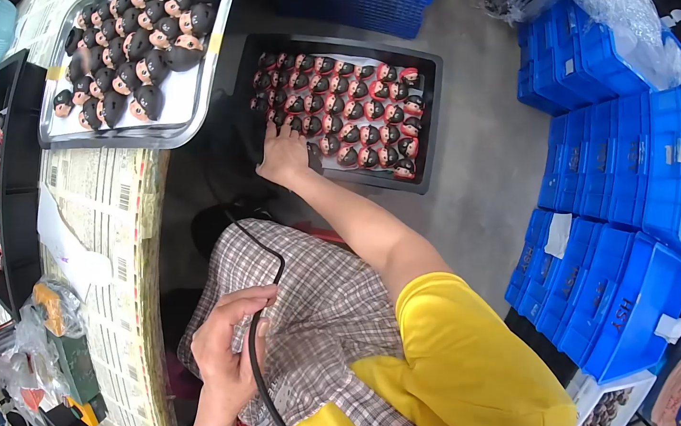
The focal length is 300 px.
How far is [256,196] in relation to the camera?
3.603ft

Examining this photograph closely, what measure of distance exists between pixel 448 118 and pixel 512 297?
2.461ft

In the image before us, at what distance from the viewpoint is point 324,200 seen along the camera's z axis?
439mm

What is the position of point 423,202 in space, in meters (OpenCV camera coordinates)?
(0.290, -0.035, 1.005)

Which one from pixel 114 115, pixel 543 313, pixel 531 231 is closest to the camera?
pixel 114 115

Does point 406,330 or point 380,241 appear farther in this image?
point 380,241

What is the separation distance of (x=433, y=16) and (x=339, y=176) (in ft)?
2.836

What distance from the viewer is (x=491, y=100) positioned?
3.302ft

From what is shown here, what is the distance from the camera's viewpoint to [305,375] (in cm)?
29.5

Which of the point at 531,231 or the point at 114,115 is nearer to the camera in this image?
the point at 114,115

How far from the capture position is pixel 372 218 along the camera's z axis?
0.387m

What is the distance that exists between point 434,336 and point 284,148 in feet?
1.299

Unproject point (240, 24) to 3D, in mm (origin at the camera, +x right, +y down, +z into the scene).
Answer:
(-435, -838, 1061)

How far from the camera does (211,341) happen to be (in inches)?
8.02

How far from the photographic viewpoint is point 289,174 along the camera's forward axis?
485 mm

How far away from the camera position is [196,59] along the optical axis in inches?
10.08

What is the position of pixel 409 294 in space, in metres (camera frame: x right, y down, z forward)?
(0.069, 0.081, 0.283)

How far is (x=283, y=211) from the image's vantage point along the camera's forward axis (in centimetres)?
110.3

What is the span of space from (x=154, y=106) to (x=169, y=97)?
22 mm

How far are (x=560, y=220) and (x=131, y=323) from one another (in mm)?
1155

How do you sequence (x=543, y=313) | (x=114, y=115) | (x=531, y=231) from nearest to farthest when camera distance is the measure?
(x=114, y=115)
(x=543, y=313)
(x=531, y=231)

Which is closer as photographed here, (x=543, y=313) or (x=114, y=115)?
(x=114, y=115)

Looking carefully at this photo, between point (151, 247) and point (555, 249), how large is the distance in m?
1.088
